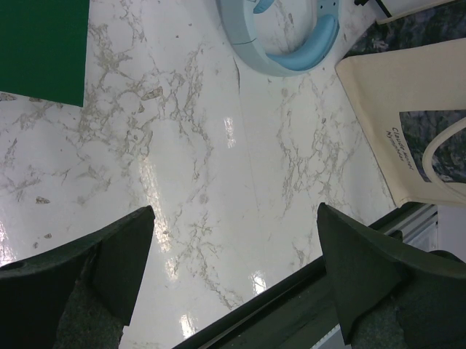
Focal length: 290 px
Input: In the direction the gripper is pointing, how far off is the green folder at column 42, row 32? Use centimetres. Just the number.
Output: 16.3
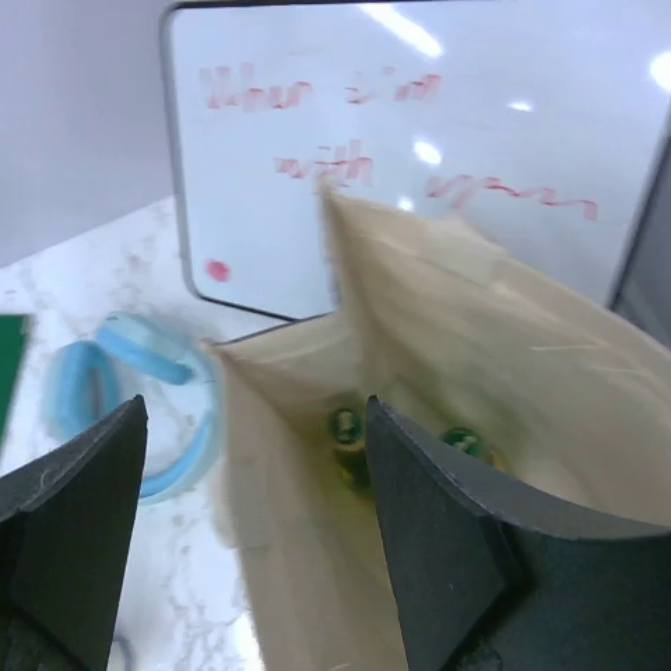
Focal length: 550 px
Input: In the direction the gripper is pointing, how far off is the bag at column 449, row 329? Use centimetres. Just the number.
Output: 14.6
